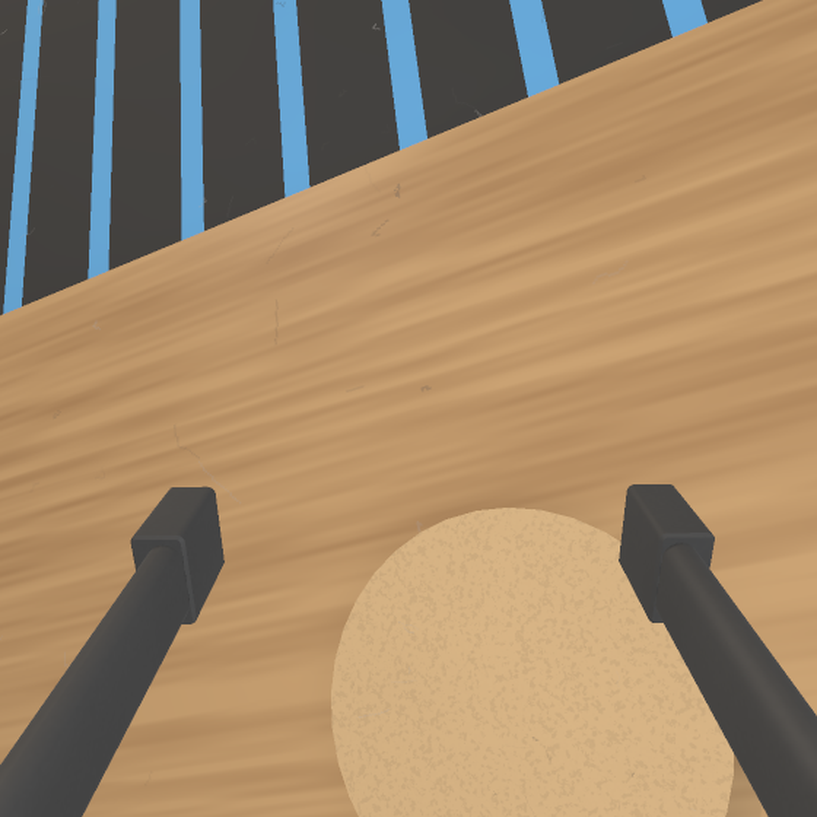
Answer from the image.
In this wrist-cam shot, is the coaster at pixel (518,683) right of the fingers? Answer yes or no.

yes

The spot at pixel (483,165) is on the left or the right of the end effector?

From what I can see, right.

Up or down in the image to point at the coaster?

Looks like down.

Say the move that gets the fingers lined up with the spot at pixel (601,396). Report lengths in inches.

I'd say 1.8 inches right and 0.4 inches up.

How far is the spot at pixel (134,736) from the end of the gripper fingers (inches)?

Around 4.9 inches to the spot at pixel (134,736).

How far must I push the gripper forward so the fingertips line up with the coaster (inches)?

Looks like 0.5 inches.

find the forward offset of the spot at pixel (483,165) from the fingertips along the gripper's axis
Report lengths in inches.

Something like 3.8 inches.

